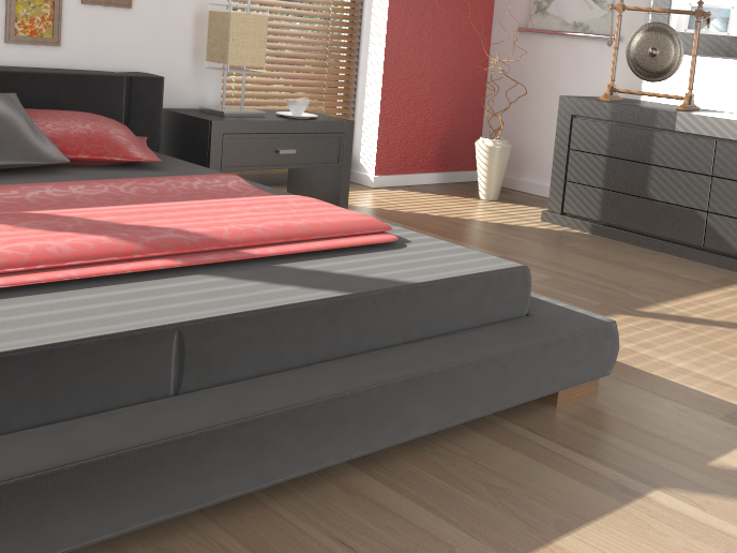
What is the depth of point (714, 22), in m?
4.664
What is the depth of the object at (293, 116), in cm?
413.0
